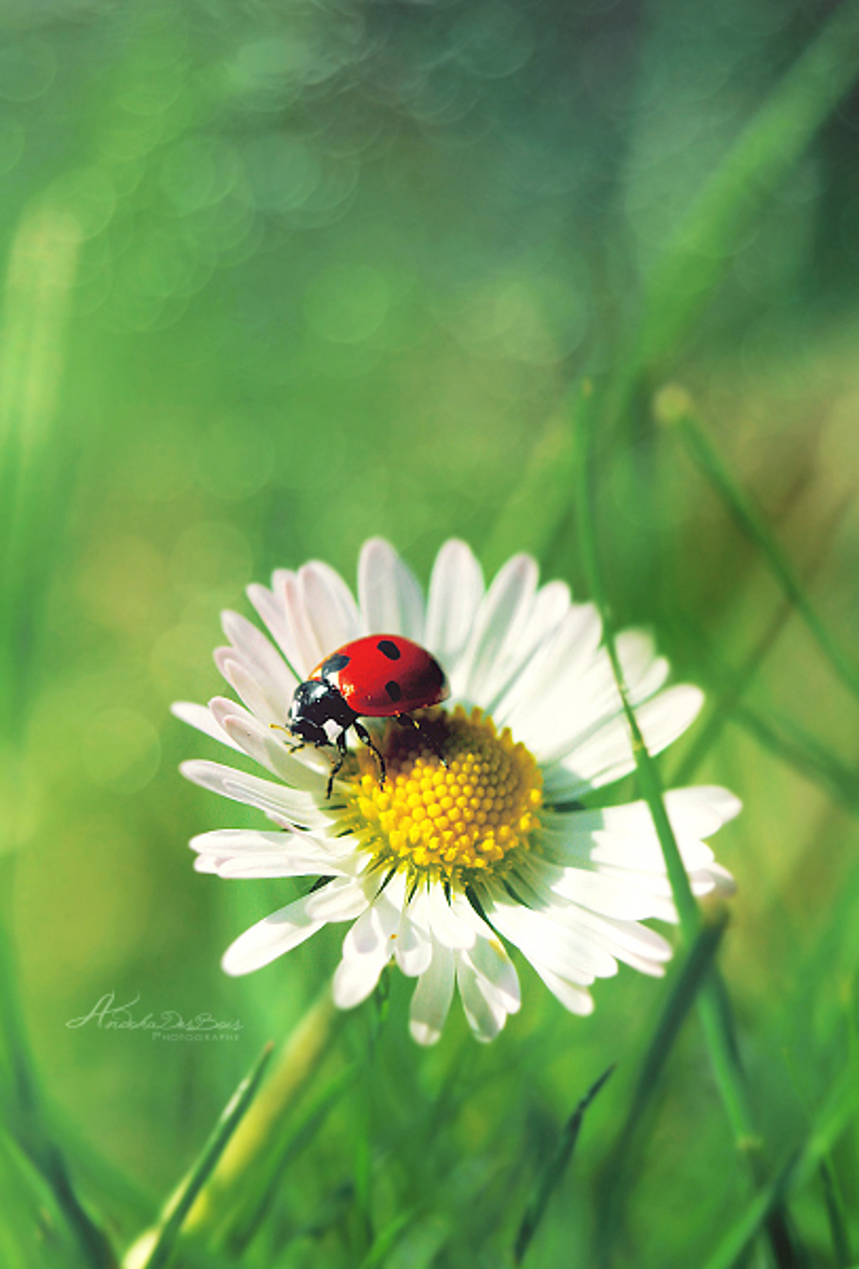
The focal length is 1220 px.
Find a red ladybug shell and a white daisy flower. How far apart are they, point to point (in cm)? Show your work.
Red ladybug shell: pixel (384, 675), depth ~ 5.3 cm
White daisy flower: pixel (453, 789), depth ~ 5.2 cm
Difference across the image ~ 0.6 cm
Depth difference = 5.3 - 5.2 = 0.1 cm
Straight-line distance = sqrt(difference across the image**2 + depth difference**2) = sqrt(0.6**2 + 0.1**2) = 0.6 cm
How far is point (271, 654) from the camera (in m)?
0.054
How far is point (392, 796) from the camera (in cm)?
5.1
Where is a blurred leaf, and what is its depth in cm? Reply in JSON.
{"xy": [555, 1170], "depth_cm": 4.6}
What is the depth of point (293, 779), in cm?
5.1
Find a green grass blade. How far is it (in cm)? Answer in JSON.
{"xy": [610, 641], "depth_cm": 5.1}
